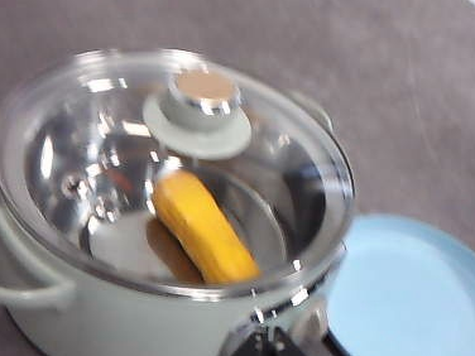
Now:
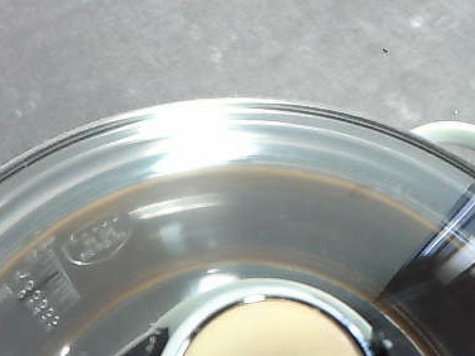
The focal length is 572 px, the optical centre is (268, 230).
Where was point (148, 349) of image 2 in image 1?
on the gripper
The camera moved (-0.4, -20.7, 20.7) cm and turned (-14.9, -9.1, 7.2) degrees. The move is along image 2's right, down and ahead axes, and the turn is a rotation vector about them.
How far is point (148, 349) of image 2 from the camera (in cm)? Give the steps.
Match in image 1: it moves with the camera, so can't triangulate
Depth by eye ~ 11.7 cm
